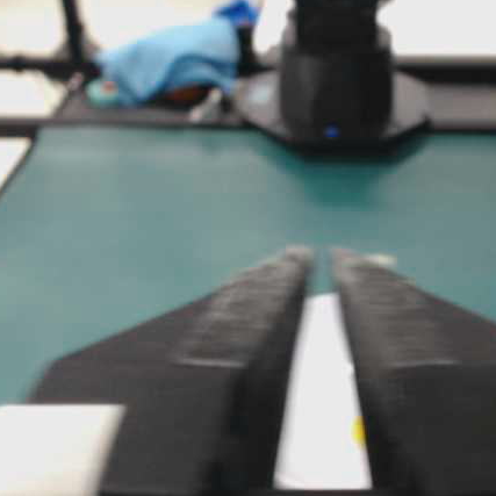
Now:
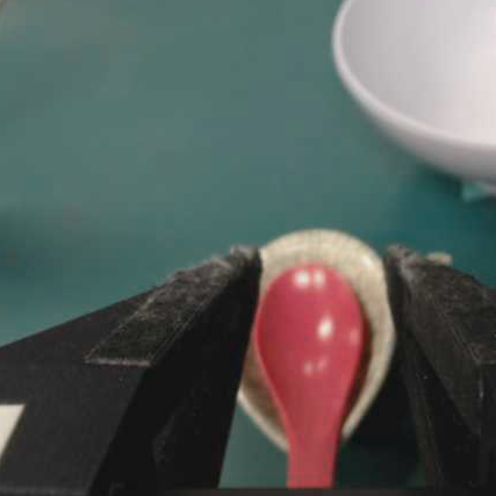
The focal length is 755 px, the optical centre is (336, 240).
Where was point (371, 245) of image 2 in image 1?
out of view
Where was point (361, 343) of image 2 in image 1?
out of view
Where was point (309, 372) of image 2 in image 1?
out of view
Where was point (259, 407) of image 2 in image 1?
out of view
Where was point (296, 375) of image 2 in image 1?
out of view
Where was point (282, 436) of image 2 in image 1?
out of view
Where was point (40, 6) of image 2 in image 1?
out of view
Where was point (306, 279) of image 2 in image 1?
out of view
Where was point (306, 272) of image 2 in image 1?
out of view
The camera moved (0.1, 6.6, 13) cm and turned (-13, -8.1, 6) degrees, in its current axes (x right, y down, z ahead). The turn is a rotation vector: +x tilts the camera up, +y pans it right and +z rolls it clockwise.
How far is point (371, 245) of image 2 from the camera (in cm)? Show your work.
Same point in image 1: out of view, so can't triangulate
Estimated depth ≈ 30.6 cm
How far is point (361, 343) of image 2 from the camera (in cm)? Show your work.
Same point in image 1: out of view, so can't triangulate
Estimated depth ≈ 24.9 cm
